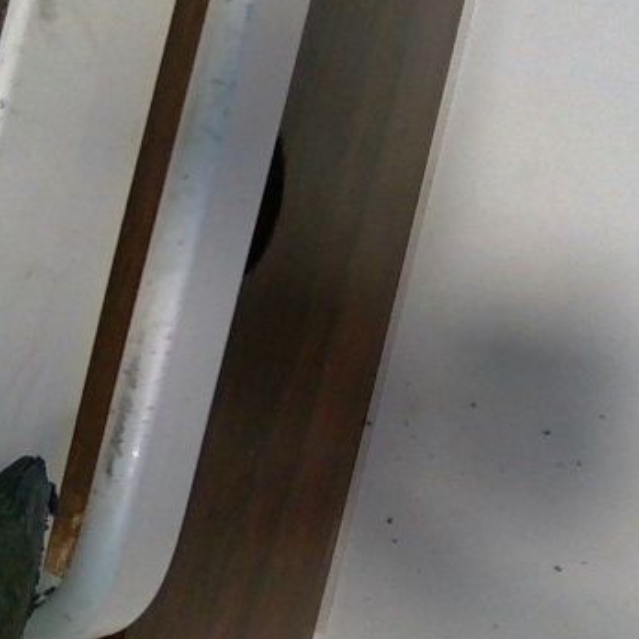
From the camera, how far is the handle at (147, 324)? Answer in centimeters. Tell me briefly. I'd estimate 9.2 cm.
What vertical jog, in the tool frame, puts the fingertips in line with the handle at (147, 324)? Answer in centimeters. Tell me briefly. Should be 2.4 cm up.
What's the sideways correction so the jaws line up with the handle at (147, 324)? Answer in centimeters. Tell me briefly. I'd say 2.6 cm left.
